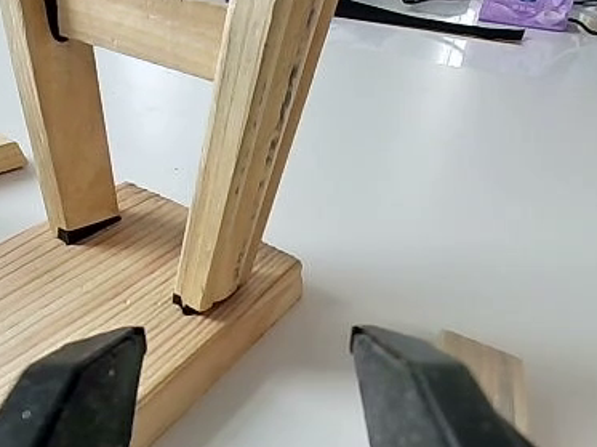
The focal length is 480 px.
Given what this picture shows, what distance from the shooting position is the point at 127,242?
9.52 inches

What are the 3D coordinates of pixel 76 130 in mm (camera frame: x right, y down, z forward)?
(-104, -43, 232)

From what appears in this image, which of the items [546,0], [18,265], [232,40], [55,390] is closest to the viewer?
[55,390]

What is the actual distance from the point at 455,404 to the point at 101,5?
19.4cm

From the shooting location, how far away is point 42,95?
0.22 metres

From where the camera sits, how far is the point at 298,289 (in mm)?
243

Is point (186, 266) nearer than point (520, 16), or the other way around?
point (186, 266)

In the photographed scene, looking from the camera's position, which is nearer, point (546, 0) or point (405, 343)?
point (405, 343)

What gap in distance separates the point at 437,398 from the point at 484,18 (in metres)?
0.78

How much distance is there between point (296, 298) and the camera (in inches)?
9.61

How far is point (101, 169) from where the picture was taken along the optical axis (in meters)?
0.24

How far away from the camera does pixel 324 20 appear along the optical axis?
0.16 meters

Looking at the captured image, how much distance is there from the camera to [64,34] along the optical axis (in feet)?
0.69

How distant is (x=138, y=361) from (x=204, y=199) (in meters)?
0.10

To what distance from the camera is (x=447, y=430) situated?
60 mm

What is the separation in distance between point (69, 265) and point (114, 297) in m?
0.04

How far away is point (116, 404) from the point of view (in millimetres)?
81

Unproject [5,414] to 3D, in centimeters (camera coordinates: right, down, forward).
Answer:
(-3.9, 2.5, 6.0)

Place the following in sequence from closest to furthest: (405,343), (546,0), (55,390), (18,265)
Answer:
(55,390), (405,343), (18,265), (546,0)

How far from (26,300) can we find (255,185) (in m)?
0.11

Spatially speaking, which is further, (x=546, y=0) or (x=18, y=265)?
(x=546, y=0)

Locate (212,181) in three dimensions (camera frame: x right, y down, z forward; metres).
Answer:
(-0.031, -0.015, 0.179)
